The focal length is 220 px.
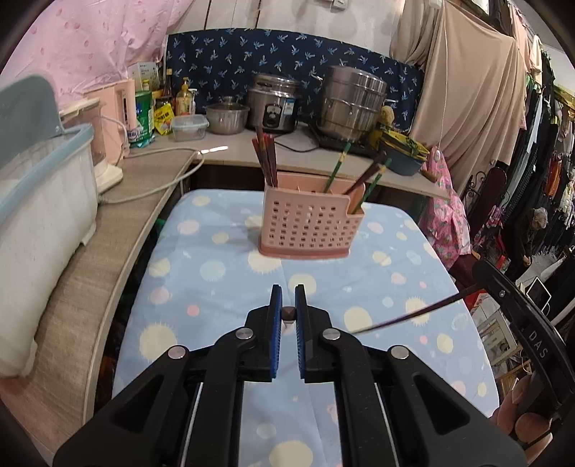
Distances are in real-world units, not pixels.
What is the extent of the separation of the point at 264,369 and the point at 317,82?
1254 millimetres

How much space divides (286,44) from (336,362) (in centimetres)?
123.5

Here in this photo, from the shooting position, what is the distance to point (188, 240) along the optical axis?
40.9 centimetres

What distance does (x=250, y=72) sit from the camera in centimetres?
90.8

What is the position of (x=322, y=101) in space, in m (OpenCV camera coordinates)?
(0.146, -0.554, 0.807)

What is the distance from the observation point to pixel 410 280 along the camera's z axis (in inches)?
16.47

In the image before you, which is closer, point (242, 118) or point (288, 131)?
point (242, 118)

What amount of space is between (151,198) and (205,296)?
24.0 cm

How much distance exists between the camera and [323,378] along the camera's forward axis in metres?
0.064

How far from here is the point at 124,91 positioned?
1.223 ft

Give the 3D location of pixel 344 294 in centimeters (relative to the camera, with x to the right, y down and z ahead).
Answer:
(9.9, 10.8, 37.3)

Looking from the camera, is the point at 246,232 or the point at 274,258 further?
the point at 246,232

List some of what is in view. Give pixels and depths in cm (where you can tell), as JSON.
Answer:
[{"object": "pink perforated utensil holder", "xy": [309, 225], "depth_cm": 37.7}, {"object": "rice cooker", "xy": [275, 104], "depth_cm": 79.8}, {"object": "wooden counter", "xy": [119, 223], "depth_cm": 32.1}, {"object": "white bin", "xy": [40, 201]}]

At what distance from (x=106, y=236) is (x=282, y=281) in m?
0.330

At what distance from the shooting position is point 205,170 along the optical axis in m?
0.735

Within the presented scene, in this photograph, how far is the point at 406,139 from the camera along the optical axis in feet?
2.532

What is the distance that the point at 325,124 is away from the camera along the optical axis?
2.783 feet

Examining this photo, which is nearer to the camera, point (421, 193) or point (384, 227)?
point (384, 227)
